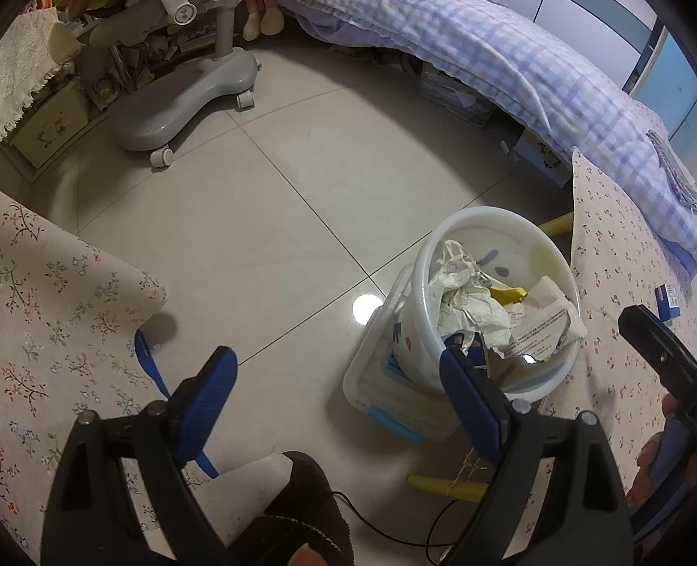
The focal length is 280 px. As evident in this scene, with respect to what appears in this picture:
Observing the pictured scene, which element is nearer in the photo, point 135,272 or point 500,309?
point 500,309

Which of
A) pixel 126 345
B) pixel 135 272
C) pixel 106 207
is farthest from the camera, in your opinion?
pixel 106 207

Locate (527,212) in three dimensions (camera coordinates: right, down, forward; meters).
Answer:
(0.515, -0.199, 0.654)

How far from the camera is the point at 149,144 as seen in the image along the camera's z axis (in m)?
0.54

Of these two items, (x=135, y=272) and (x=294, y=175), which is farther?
(x=294, y=175)

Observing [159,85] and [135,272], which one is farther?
[159,85]

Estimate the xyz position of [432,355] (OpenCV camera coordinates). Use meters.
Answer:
(0.062, 0.053, 0.190)

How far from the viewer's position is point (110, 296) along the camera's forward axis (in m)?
0.27

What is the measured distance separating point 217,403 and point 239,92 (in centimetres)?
91.1

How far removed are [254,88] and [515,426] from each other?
106.7 cm

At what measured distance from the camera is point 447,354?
0.347 feet

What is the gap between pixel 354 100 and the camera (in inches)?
29.59

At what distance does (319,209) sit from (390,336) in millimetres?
336

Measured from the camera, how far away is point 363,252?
1.818 feet

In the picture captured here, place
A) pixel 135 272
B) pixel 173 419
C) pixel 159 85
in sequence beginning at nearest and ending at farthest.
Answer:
pixel 173 419 → pixel 135 272 → pixel 159 85

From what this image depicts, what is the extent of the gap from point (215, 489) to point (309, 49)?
146.5 centimetres

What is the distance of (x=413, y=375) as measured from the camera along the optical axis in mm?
324

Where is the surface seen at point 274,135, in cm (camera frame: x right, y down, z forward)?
(-20.1, -40.5, 66.1)

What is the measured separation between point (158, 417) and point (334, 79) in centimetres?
106.5

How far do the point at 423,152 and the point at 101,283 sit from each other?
77.1cm

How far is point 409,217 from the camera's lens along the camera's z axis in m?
0.60

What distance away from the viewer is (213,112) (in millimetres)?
696

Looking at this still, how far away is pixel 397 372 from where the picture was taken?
360 millimetres
